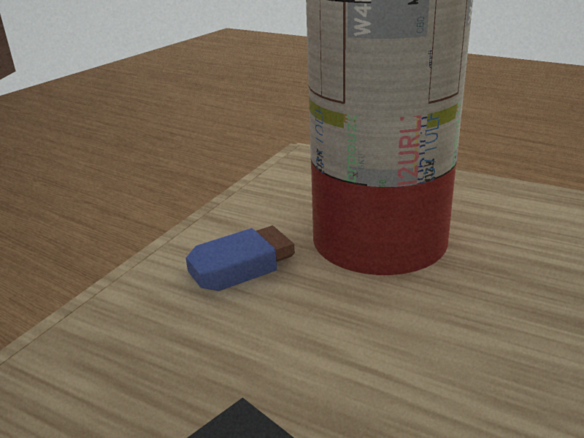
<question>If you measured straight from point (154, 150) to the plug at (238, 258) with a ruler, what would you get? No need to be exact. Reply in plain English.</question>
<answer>Straight line: 3.2 meters.</answer>
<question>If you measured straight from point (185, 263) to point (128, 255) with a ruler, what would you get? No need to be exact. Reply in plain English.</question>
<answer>Straight line: 2.2 meters.</answer>
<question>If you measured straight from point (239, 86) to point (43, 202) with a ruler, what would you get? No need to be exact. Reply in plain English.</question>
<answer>Straight line: 2.0 meters.</answer>
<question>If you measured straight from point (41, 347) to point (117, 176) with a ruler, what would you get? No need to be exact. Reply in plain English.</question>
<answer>Straight line: 3.0 meters.</answer>
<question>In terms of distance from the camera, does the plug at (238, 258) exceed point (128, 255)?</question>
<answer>no</answer>
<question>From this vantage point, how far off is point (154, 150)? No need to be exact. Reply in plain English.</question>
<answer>Depth: 3.3 meters.</answer>
